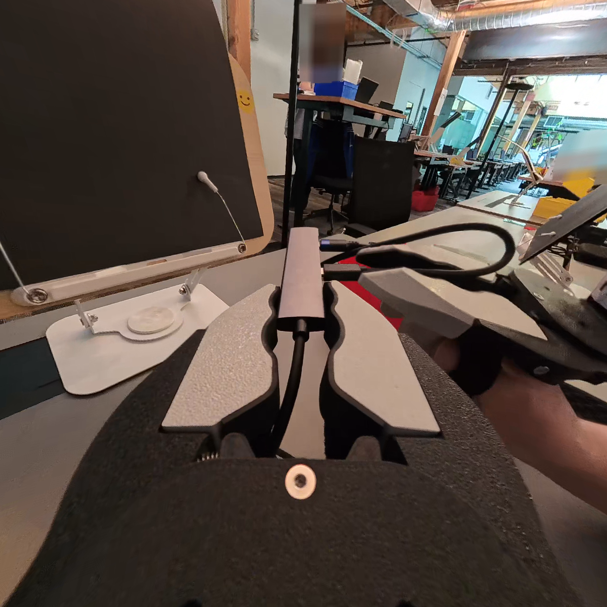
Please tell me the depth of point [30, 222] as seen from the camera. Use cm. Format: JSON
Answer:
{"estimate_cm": 20.1}
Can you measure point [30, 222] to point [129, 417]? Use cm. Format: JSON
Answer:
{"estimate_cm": 23.9}
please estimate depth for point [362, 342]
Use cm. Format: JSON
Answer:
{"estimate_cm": 8.9}
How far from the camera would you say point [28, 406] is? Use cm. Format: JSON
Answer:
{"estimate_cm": 26.7}
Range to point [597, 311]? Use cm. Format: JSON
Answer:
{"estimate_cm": 15.7}
